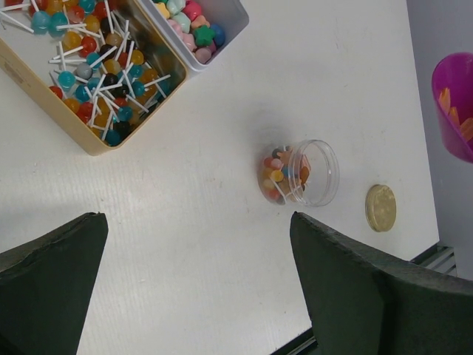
(1) how far do I still have to push forward to be even with the purple scoop at (x=465, y=74)
Answer in cm. Number only.
Solution: 14.6
(2) How big is the sideways gap from the hand to the purple scoop at (x=465, y=74), and which way, in cm?
Solution: 21.2 right
